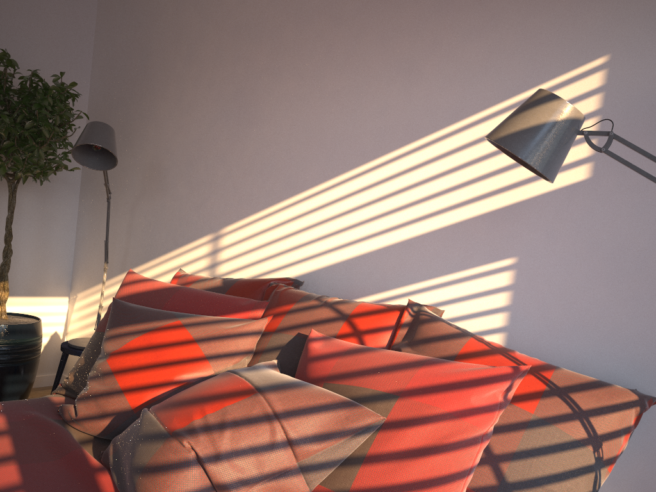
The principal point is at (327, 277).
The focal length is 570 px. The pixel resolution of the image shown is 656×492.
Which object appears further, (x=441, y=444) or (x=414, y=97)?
(x=414, y=97)

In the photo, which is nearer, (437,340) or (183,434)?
(183,434)

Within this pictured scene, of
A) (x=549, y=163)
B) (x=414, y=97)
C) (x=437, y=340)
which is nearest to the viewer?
(x=549, y=163)

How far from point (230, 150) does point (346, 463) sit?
193 centimetres

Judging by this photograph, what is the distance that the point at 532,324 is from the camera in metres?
1.85

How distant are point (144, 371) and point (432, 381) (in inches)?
37.5

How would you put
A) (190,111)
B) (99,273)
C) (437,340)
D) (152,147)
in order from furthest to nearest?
(99,273) → (152,147) → (190,111) → (437,340)

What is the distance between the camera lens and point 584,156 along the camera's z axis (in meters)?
1.76

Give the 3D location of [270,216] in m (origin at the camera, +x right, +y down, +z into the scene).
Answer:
(-0.27, -0.28, 2.66)

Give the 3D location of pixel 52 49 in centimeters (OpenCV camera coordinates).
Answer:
(-175, -145, 361)

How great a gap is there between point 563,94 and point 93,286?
303 centimetres

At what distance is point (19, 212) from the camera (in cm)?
359

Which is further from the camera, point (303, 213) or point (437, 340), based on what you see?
point (303, 213)

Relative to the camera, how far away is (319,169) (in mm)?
2468

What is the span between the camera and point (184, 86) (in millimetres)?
3128

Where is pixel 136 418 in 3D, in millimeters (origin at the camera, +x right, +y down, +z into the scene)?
(-590, 433, 1746)

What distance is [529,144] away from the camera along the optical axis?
1263 millimetres

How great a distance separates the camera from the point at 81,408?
1.80 meters

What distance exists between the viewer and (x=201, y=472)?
1265 mm

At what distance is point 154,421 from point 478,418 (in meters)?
0.80

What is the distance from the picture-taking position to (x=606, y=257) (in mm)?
1713

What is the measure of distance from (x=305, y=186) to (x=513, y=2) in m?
1.08

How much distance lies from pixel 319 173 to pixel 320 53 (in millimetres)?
532
